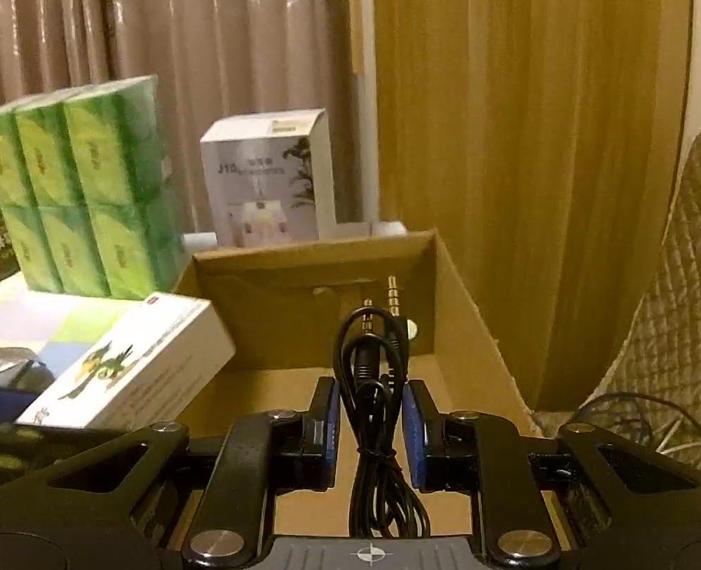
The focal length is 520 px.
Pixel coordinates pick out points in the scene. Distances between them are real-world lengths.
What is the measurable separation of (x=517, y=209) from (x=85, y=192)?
61.0 centimetres

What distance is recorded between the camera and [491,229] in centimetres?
79.3

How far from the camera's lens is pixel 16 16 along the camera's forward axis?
125.5 cm

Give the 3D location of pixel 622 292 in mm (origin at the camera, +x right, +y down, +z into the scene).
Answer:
(489, 17, 860)

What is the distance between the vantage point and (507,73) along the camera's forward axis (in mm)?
673

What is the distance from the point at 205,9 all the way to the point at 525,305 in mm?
1198

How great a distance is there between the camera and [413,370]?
48.4cm

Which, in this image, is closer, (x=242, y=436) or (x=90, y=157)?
(x=242, y=436)

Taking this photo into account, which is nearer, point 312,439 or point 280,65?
point 312,439

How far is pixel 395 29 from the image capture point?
644 mm

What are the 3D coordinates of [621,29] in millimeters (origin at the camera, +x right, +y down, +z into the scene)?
(398, -375, 634)

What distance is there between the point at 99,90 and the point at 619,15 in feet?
2.312

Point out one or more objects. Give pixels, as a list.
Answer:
- coiled black audio cable (376, 406)

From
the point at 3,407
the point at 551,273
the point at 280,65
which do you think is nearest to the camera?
the point at 3,407

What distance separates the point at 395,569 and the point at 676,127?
881mm

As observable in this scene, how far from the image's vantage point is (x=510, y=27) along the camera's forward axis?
0.639 meters

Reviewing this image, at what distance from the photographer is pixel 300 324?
1.543ft

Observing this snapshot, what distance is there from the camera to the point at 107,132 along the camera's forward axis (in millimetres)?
512
